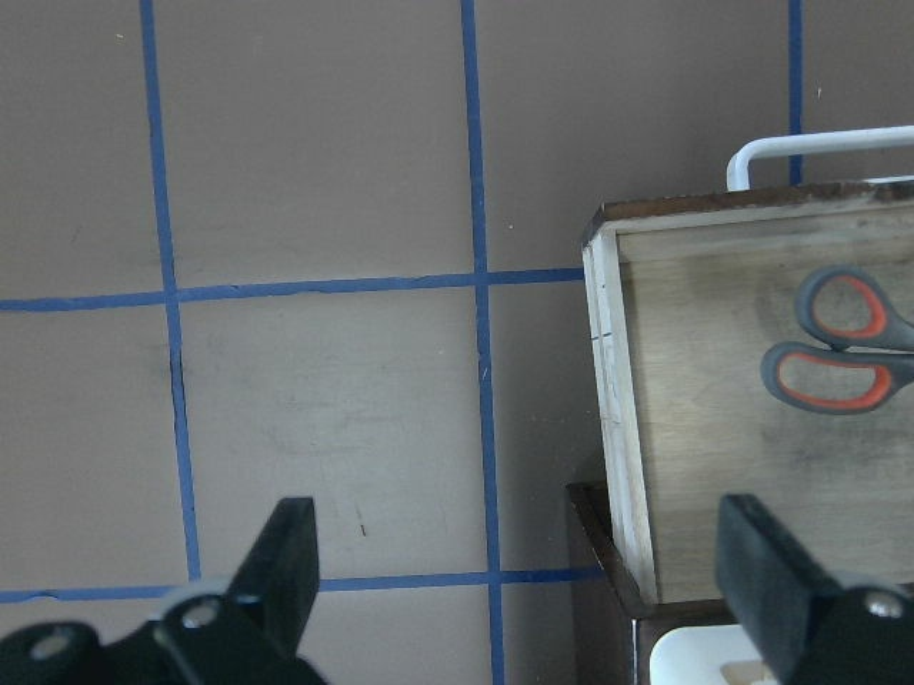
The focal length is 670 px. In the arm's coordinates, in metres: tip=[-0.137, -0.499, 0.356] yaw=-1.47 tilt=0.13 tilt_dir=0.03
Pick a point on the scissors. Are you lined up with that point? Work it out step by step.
Scissors: at (887, 331)
Spot straight below the gripper: (490, 356)
Offset right in the image ≈ 0.236 m
Offset up in the image ≈ 0.022 m
Image right, in the arm's axes = (cos(yaw), sin(yaw)) = (cos(-1.47), sin(-1.47)) = (0.101, -0.995)
Image up, in the arm's axes = (-sin(yaw), cos(yaw)) = (0.995, 0.101)
Move = offset right × image right + offset up × image up = 0.236 × (0.101, -0.995) + 0.022 × (0.995, 0.101) = (0.046, -0.233) m
Goal = tip + move = (-0.137, -0.499) + (0.046, -0.233) = (-0.091, -0.732) m
Distance to move = √(0.046² + (-0.233)²) = 0.237 m
Lined up (within 0.02 m)? 0.237 ≥ 0.02, so no
